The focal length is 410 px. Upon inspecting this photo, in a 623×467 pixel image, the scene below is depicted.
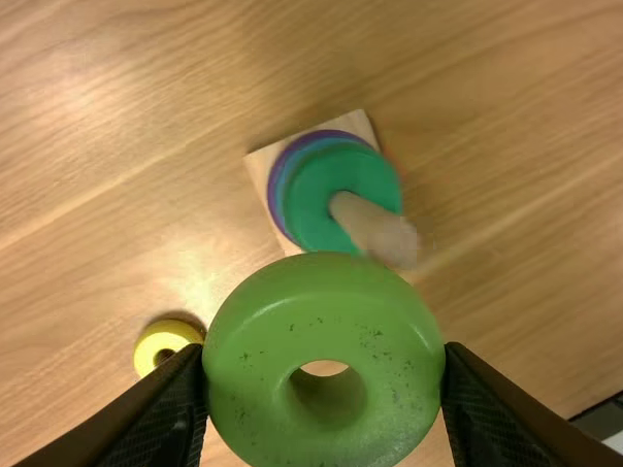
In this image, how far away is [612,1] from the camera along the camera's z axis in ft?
0.89

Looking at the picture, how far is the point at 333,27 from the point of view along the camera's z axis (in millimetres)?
263

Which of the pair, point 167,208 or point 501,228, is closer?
point 167,208

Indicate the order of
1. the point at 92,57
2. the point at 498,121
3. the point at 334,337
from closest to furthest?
1. the point at 334,337
2. the point at 92,57
3. the point at 498,121

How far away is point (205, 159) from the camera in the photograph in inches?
10.80

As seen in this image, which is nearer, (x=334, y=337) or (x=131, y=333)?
(x=334, y=337)

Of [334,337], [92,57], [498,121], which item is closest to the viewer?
[334,337]

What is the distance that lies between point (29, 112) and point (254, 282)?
0.859 feet

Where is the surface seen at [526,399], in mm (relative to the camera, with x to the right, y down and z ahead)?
(35, 27, 64)

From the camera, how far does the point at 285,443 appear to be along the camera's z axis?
0.269 ft

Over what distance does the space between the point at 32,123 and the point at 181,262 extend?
0.13m

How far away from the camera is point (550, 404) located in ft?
1.10

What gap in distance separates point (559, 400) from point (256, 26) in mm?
377

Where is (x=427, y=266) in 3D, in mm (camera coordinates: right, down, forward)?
(87, 25, 301)

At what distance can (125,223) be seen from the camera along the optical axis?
27.9 cm

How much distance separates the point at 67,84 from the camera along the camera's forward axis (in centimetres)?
25.9

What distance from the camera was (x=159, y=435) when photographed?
2.66 inches

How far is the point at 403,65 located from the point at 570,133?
5.33 inches

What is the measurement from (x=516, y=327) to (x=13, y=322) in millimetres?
375

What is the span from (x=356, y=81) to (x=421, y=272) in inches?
5.72

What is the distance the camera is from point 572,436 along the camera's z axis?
0.06 m

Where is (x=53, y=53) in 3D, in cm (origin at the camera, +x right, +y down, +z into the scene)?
(-16.2, -11.4, 25.4)

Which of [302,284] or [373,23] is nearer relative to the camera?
[302,284]
